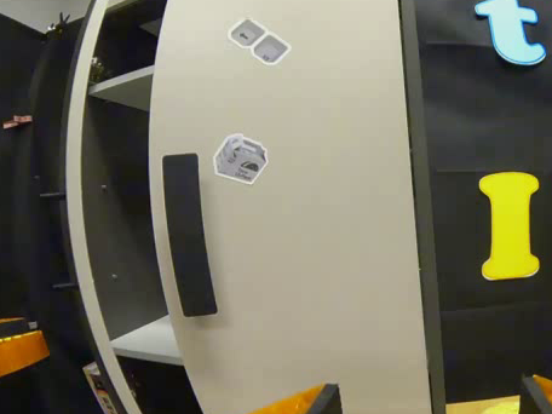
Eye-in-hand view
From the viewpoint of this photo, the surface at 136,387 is 59 centimetres away.
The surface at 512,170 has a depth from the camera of 91 centimetres.
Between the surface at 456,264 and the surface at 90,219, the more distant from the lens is the surface at 456,264.
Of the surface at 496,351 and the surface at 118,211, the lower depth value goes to the surface at 118,211.
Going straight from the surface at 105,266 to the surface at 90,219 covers 9 centimetres.
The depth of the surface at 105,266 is 59 centimetres.
